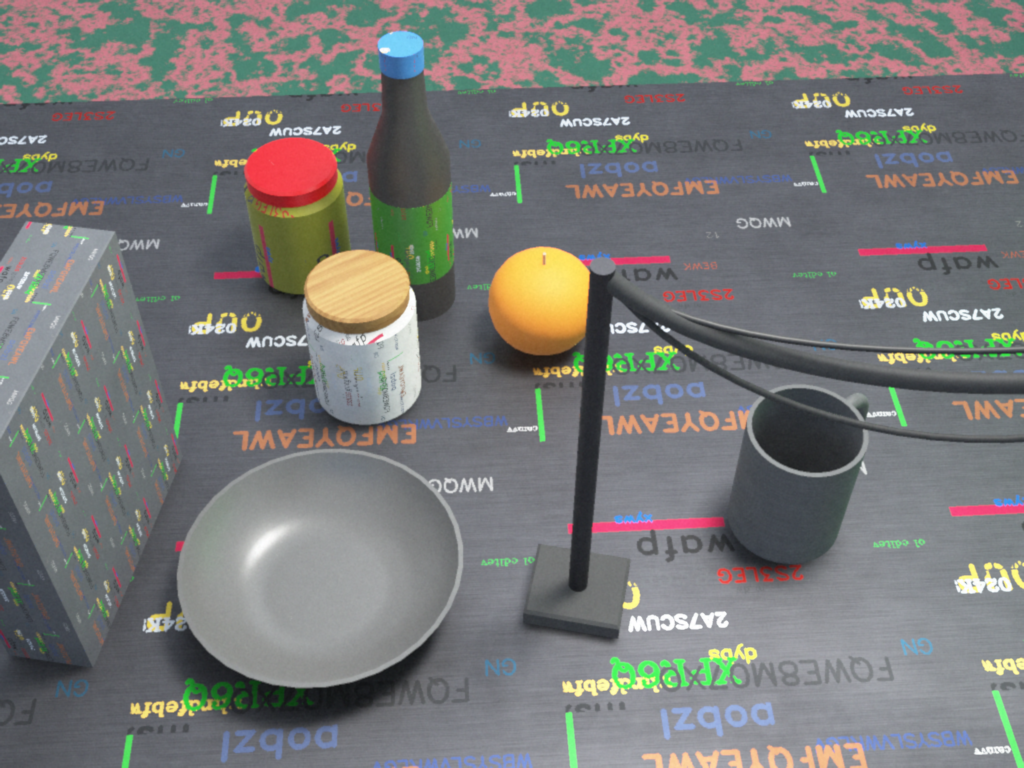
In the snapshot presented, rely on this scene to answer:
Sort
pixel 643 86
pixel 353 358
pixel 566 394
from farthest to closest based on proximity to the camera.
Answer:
1. pixel 643 86
2. pixel 566 394
3. pixel 353 358

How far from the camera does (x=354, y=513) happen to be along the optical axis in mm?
865

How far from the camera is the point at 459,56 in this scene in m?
2.311

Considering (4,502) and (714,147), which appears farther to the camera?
(714,147)

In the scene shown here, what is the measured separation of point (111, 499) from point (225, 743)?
0.541 ft

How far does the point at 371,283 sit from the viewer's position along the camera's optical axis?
870mm

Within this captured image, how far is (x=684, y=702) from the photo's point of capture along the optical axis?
78.2 cm

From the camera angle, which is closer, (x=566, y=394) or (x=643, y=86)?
(x=566, y=394)

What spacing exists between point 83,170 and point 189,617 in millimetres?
508

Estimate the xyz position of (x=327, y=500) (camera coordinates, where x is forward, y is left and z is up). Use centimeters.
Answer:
(86.7, 12.5, -7.9)

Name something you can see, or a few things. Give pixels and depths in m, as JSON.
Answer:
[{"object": "bottle", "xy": [412, 179], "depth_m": 0.895}, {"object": "mug", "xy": [786, 497], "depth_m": 0.799}]

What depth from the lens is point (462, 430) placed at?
3.035ft

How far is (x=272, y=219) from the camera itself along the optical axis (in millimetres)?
955

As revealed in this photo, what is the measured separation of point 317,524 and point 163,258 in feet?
1.016

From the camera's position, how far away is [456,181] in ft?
3.651

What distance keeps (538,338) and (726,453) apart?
0.520 feet

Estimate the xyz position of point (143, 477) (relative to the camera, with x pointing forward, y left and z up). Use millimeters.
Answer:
(838, 242, -61)

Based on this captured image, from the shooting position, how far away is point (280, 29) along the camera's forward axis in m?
2.367
